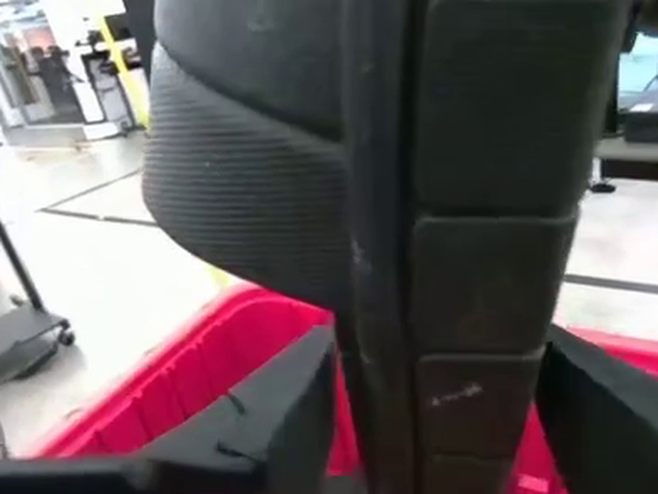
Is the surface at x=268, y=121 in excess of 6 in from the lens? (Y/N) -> N
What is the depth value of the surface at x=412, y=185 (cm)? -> 6.0 cm
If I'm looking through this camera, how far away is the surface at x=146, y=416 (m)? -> 0.391 m
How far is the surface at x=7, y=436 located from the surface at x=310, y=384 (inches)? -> 99.0 in
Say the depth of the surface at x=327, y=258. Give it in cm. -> 6.9 cm
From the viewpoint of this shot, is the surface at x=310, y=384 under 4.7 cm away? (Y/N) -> N
